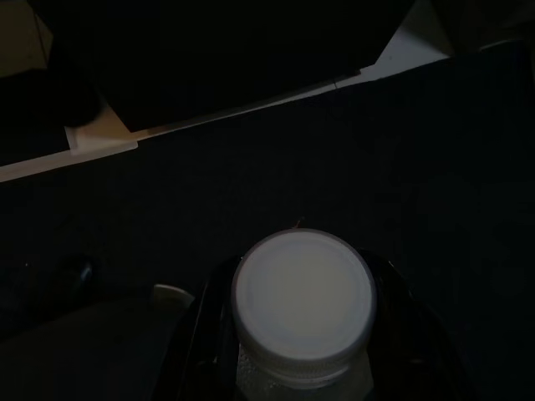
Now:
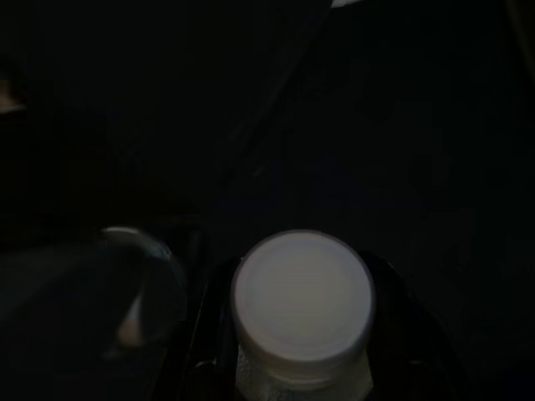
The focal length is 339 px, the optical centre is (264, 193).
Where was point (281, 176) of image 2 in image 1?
hidden
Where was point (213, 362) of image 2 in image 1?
on the gripper
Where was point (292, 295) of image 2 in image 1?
moved
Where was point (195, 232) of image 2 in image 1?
hidden
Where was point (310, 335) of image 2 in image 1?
moved
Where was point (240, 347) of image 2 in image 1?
on the gripper
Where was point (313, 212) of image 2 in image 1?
hidden
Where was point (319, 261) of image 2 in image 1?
on the gripper
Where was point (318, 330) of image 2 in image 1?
moved
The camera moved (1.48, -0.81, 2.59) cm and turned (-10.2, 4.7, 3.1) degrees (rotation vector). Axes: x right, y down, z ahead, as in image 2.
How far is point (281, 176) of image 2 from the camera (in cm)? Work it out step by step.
In image 1: hidden, so can't triangulate
Depth ≈ 65.2 cm
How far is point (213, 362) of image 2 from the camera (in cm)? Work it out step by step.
In image 1: it moves with the camera, so can't triangulate
Depth ≈ 6.9 cm
